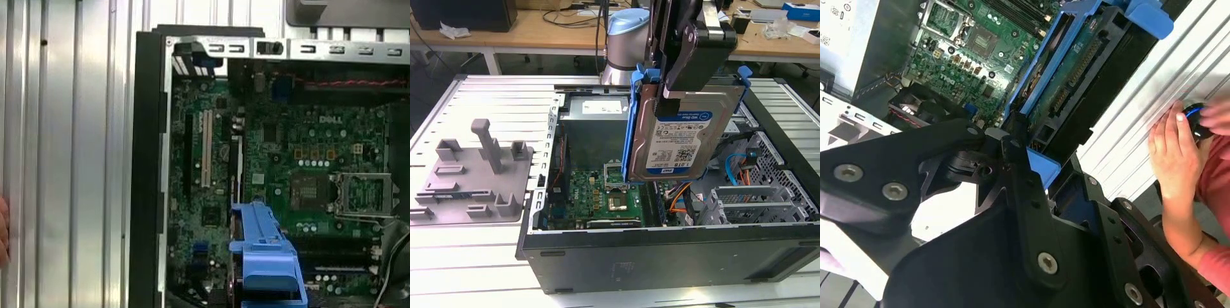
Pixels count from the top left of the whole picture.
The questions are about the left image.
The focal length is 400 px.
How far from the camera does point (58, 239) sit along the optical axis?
1.595ft

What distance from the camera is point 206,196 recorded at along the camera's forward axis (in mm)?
456

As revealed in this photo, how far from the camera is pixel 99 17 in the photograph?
0.484m

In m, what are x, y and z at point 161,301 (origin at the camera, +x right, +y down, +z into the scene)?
(-0.033, 0.113, 0.309)

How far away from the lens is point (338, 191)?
445 millimetres

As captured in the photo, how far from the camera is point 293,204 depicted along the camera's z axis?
448 mm

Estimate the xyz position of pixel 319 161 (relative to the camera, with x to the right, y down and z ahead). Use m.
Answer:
(0.129, 0.009, 0.441)

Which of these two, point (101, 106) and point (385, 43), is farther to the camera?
point (101, 106)

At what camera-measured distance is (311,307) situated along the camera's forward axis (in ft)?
0.438

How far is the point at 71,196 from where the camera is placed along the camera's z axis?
48.5 cm

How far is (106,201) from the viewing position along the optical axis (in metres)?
0.483

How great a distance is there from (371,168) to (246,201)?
0.485 feet

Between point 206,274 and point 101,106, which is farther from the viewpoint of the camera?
point 101,106

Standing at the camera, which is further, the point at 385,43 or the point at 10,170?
the point at 10,170

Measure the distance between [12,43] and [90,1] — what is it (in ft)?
0.346

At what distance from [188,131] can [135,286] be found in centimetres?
19.9

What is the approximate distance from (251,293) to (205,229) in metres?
0.331
